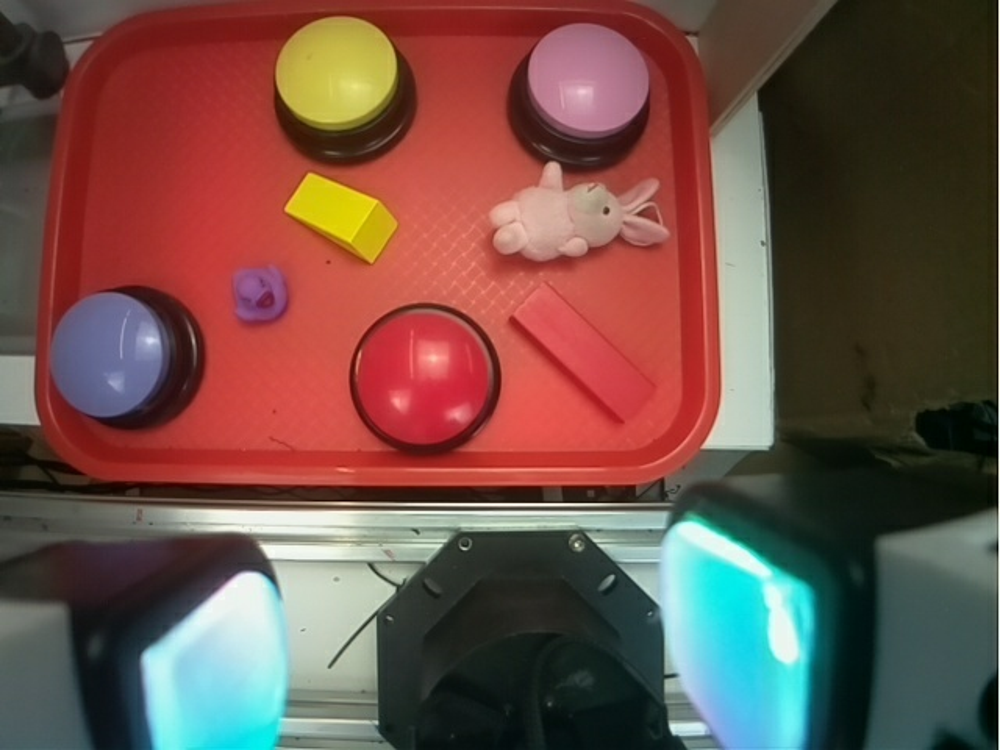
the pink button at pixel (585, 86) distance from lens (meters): 0.29
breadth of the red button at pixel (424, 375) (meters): 0.08
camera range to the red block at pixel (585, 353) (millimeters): 304
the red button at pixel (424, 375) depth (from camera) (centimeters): 28
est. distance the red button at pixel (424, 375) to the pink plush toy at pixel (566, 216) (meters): 0.13
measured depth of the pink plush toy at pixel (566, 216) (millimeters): 301
